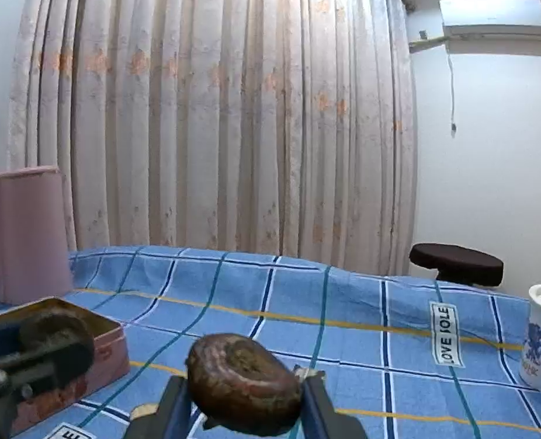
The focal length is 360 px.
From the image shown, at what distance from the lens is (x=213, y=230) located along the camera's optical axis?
1.45m

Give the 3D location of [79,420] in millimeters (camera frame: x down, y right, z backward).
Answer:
(149, -147, -214)

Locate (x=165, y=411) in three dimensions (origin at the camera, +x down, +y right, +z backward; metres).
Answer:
(0.050, -0.028, -0.082)

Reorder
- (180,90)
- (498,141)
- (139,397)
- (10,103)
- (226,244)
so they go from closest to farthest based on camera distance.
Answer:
(139,397), (10,103), (180,90), (226,244), (498,141)

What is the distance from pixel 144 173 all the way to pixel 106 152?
0.514 feet

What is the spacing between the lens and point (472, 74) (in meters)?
2.18

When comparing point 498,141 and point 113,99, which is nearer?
point 113,99

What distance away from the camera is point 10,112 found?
2.788 ft

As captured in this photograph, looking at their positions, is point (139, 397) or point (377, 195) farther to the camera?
point (377, 195)

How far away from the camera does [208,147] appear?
55.46 inches

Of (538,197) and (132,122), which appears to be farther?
(538,197)

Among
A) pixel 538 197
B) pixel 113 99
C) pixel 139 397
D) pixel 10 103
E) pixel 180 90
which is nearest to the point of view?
pixel 139 397

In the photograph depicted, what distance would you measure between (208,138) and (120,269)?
3.122 feet

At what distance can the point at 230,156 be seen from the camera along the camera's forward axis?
1487mm

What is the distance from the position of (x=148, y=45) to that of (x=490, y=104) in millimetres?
2212

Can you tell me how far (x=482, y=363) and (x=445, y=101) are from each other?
2.52 m

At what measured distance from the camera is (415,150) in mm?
2493

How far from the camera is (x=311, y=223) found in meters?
1.85

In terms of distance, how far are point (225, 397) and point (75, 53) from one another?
1.30 meters

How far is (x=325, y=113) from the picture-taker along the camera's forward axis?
1848 millimetres

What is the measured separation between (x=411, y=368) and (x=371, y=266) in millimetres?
2003

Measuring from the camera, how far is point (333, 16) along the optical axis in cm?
180.0

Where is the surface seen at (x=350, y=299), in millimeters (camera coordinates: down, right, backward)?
(97, 101, -430)
